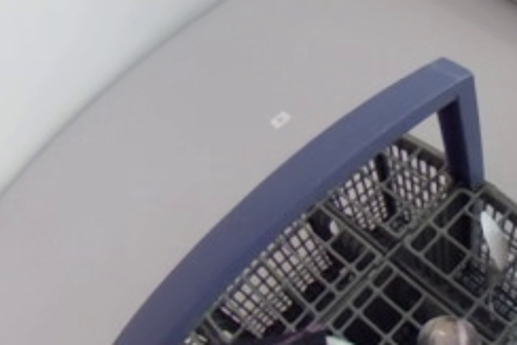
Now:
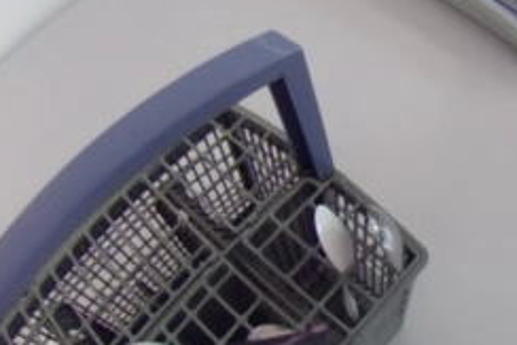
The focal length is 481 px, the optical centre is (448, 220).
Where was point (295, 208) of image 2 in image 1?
[452, 215]
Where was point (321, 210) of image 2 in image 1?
[483, 216]
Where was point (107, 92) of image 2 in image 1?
[229, 112]
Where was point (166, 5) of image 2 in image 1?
[279, 30]
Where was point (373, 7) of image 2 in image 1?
[484, 29]
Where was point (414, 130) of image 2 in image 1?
out of view
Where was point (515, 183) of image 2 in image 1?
out of view
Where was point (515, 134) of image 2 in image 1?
out of view
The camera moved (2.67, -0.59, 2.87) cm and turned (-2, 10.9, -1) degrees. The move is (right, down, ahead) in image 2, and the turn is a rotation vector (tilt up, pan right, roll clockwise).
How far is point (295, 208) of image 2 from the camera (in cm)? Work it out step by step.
Same point in image 1: (452, 215)
Lens distortion: too large to triangulate
Depth by eye ≈ 22.5 cm
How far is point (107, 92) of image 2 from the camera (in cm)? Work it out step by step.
Same point in image 1: (229, 112)
Lens distortion: too large to triangulate
Depth by eye ≈ 37.2 cm
